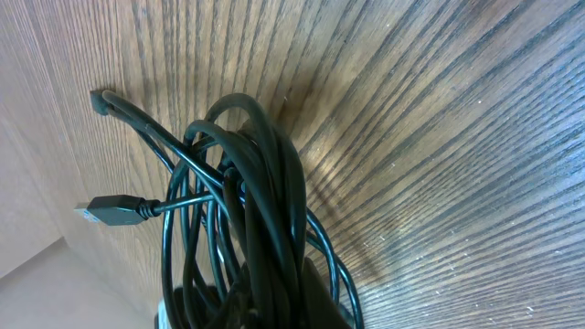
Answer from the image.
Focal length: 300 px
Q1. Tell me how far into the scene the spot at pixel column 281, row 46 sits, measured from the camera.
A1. Roughly 12.2 cm.

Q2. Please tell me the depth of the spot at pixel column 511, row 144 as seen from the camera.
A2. It's 9.9 cm away.

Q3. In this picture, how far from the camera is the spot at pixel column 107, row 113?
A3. That's 22.7 cm.

